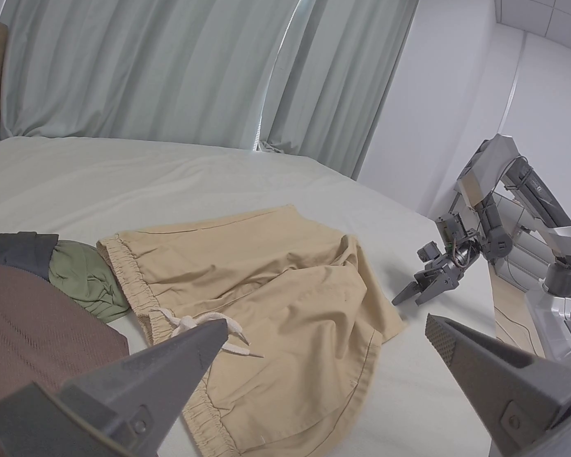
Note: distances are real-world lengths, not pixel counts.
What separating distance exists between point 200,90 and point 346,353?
1271 mm

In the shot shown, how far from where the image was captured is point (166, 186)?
0.543 m

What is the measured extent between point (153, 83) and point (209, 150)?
1.450ft

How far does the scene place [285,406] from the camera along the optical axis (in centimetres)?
17.6

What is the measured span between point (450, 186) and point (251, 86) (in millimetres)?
2305

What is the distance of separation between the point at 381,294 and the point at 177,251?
1.048 ft

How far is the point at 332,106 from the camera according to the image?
1577 millimetres

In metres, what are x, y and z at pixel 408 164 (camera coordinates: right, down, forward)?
(1.251, -0.656, 1.895)

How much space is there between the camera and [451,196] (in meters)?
1.983

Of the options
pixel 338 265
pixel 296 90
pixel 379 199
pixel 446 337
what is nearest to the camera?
pixel 446 337

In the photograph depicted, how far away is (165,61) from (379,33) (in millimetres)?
1758

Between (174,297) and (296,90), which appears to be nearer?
(174,297)

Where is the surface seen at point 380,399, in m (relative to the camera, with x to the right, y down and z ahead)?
(0.104, 0.209, 0.199)

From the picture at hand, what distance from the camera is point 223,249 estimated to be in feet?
1.195

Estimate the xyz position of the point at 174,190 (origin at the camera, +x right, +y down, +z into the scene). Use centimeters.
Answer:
(-29.7, -9.6, 53.6)

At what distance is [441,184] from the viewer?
6.585 ft

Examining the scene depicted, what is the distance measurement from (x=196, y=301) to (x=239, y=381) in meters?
0.105

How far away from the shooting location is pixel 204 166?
0.785m

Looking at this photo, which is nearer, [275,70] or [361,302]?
[361,302]

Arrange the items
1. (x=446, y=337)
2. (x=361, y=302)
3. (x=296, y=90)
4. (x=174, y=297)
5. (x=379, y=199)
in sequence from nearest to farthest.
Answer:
(x=446, y=337), (x=174, y=297), (x=361, y=302), (x=379, y=199), (x=296, y=90)

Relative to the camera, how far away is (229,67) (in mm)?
981

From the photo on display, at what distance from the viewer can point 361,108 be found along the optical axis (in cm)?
176.6

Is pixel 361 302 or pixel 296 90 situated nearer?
pixel 361 302
